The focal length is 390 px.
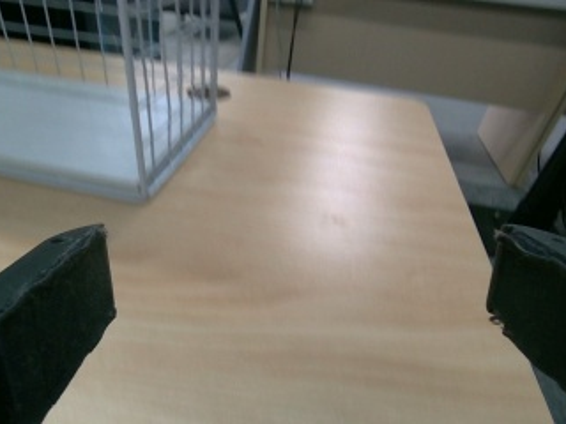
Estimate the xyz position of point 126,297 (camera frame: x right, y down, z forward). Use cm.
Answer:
(-8.0, 4.4, 19.2)

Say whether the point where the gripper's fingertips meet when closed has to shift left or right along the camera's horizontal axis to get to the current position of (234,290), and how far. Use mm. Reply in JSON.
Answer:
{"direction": "left", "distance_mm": 30}

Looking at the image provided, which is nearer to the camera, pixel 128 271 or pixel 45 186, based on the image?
pixel 128 271

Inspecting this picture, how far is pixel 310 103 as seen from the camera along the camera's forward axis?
427 millimetres

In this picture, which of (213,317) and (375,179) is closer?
(213,317)

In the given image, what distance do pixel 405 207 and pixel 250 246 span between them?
120mm

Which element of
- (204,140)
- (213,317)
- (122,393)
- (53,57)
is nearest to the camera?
(122,393)

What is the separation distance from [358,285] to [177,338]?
99mm

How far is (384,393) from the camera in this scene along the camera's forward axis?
0.544 feet

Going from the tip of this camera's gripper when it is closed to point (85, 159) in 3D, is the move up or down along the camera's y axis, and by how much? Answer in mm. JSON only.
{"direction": "up", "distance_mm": 47}

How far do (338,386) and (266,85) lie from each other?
375mm

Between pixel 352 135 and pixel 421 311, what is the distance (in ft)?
0.682

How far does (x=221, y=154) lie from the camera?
0.318 meters

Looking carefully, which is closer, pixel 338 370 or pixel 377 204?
pixel 338 370

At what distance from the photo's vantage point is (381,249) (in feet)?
0.786

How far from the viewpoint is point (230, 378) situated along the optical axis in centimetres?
16.4

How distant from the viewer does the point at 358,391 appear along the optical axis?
6.49 inches

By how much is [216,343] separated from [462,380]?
11.2 centimetres

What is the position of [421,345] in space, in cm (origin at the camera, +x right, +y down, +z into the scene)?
(6.6, 6.4, 18.6)

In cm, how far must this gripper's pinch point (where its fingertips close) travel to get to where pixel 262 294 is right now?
9.8

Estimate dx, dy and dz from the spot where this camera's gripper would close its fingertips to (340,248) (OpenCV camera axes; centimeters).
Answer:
(3.1, 1.6, 12.4)

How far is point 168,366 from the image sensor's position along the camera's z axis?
165 millimetres

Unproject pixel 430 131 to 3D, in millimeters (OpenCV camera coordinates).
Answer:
(148, -81, 393)

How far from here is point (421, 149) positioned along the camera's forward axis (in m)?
0.359

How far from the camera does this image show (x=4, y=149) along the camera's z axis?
0.952ft

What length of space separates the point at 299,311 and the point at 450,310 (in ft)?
0.264

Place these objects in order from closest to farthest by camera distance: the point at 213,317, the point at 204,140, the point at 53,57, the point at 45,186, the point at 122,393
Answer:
1. the point at 122,393
2. the point at 213,317
3. the point at 45,186
4. the point at 204,140
5. the point at 53,57
